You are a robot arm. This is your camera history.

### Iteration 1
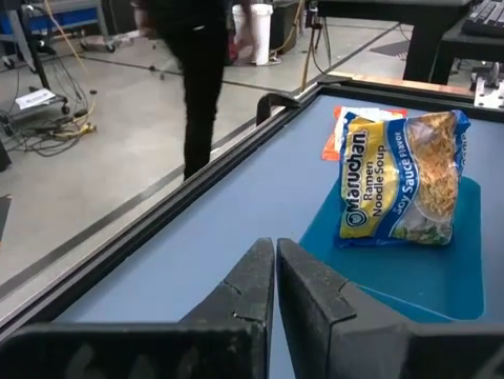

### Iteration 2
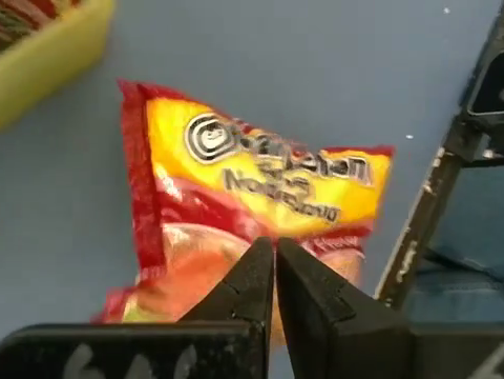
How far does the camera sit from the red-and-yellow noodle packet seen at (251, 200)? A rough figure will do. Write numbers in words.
One hundred thirty-six millimetres.
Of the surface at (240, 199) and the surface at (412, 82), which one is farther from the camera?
The surface at (412, 82).
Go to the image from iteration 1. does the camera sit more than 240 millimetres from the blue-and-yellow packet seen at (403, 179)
Yes.
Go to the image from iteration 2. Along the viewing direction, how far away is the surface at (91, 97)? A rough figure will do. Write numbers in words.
One hundred fifty-eight millimetres.
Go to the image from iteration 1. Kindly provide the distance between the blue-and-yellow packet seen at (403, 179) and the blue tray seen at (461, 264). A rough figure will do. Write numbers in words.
Ninety millimetres.
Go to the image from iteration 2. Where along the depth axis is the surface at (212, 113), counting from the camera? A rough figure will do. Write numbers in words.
One hundred thirty-eight millimetres.
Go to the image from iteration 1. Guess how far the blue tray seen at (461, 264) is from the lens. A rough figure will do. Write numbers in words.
Three hundred three millimetres.
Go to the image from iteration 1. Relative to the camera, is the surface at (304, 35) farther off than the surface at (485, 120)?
Yes.
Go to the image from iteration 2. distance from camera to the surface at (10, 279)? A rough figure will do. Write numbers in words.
One hundred fifty-four millimetres.
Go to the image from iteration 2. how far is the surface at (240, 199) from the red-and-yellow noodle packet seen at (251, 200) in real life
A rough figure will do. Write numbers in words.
Five millimetres.
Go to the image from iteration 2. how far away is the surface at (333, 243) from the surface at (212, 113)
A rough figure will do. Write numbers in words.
Seventy-four millimetres.
